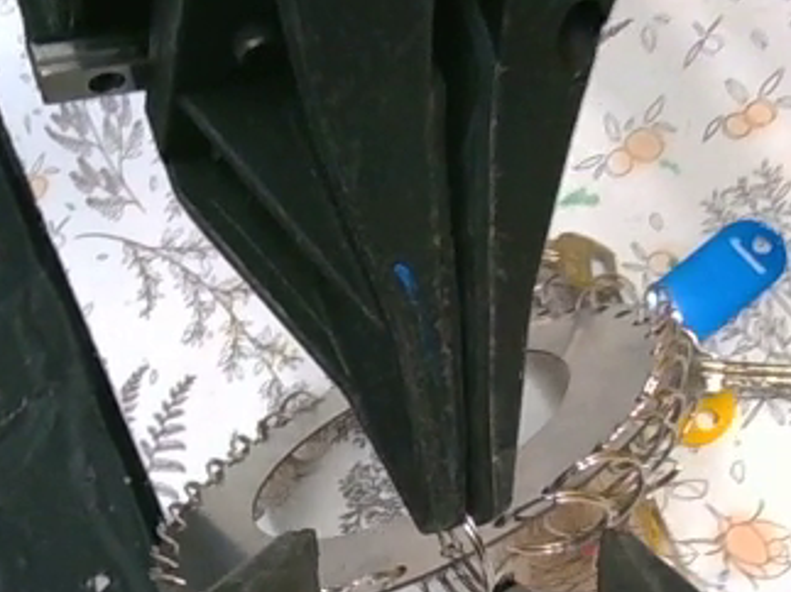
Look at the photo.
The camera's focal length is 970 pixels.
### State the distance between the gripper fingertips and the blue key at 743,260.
approx 15.7 cm

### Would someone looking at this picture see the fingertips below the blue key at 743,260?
yes

